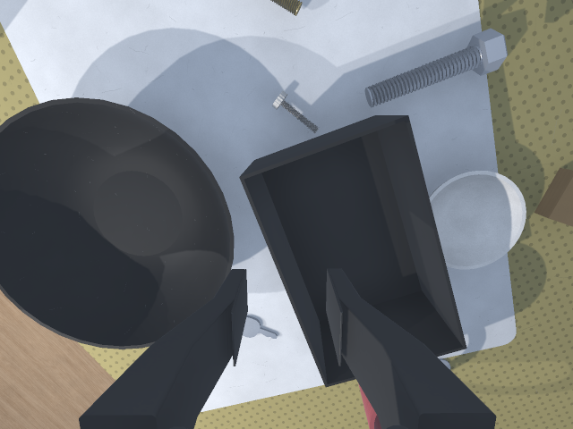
1. please estimate depth for the bin seen at <357, 232>
In cm, please.
28.8 cm
2. Guess how far the bowl seen at <107, 222> is from the lens. In cm, please.
28.9 cm
3. depth from camera for the bolt seen at <293, 111>
In cm, please.
25.4 cm
4. What is the depth value of the block seen at <559, 198>, in cm?
26.4 cm
5. Which of these is closer to the viewer: the key seen at <256, 329> or the surface at <345, 103>?
the surface at <345, 103>
6. Estimate depth: the surface at <115, 334>. In cm, please.
26.6 cm
7. How far back from the lens is the surface at <195, 225>, in cm?
28.6 cm
8. For this image, determine the depth of the surface at <279, 336>. In cm, please.
32.4 cm
